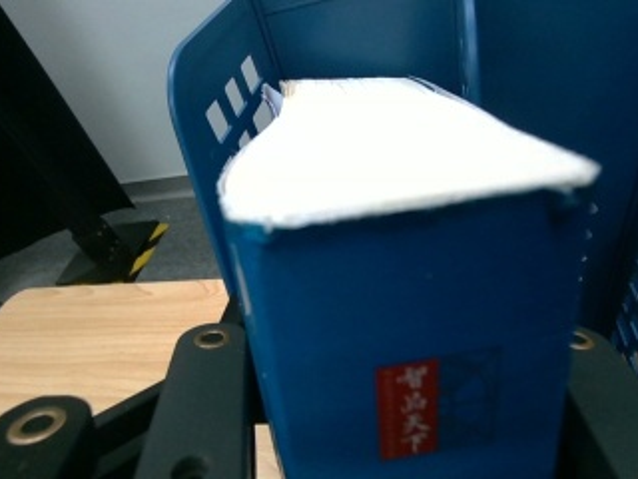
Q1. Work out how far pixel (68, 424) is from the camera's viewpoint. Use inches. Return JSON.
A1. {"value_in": 2.5}

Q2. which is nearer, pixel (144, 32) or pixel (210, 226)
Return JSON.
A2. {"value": "pixel (210, 226)"}

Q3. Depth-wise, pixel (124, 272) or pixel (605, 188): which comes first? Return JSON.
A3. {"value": "pixel (605, 188)"}

